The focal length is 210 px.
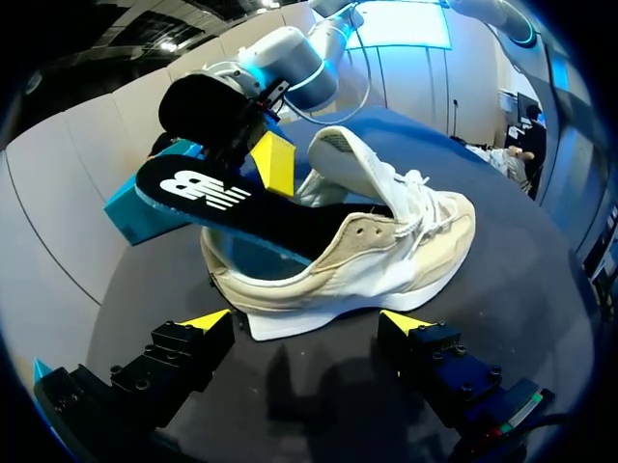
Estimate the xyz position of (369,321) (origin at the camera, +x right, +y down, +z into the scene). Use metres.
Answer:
(0.060, 0.082, 0.179)

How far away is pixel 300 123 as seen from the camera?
0.783 m

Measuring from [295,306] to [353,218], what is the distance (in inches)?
3.09

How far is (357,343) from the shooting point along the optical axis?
0.166m

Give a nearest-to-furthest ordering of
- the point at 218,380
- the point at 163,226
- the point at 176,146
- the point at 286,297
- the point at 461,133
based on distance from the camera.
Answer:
the point at 286,297, the point at 218,380, the point at 163,226, the point at 176,146, the point at 461,133

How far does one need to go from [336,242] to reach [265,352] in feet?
0.455

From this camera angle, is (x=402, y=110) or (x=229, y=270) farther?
(x=402, y=110)

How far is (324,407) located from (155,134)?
2744mm

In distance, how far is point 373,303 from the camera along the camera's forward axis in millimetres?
165

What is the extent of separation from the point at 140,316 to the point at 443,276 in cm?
42.1

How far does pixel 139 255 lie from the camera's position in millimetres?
365

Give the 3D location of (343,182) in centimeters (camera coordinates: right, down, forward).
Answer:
(2.9, -4.3, 15.9)

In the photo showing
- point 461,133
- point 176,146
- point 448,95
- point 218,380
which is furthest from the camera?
point 461,133

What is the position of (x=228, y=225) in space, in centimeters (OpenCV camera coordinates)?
(-3.7, -0.5, 9.3)

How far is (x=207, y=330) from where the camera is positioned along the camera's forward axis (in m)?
0.077

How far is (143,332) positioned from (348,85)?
2.249 metres

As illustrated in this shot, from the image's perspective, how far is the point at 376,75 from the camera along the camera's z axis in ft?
4.822

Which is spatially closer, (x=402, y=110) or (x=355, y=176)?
(x=355, y=176)

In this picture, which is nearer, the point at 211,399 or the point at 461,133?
the point at 211,399

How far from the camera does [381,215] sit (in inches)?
5.08

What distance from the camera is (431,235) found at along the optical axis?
150 mm

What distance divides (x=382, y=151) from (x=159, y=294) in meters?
0.538

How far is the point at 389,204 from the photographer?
0.408 feet
